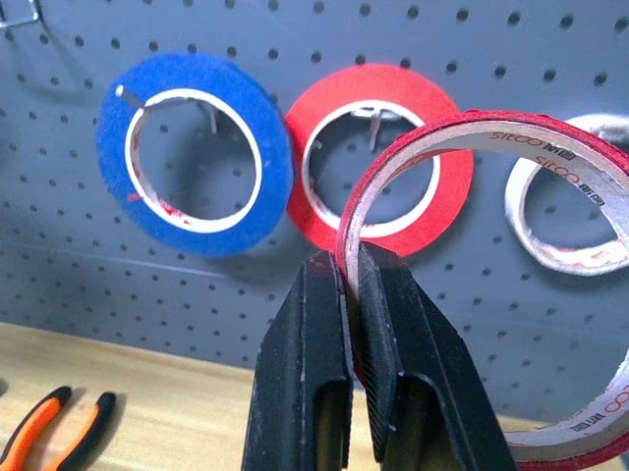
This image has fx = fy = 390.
How far is the tape at (472,255) from me, looking through this camera? Round it.
Answer: 0.25 meters.
Depth comparison between the spot at pixel (153,257) and the spot at pixel (429,231): which is farther?
Answer: The spot at pixel (153,257).
Give the depth of the spot at pixel (412,444) relative to the camera. Round it.
Answer: 0.06 meters.
Compute the norm of the vector from the spot at pixel (364,69) to the spot at pixel (429,231). Round it.
Answer: 0.10 meters.
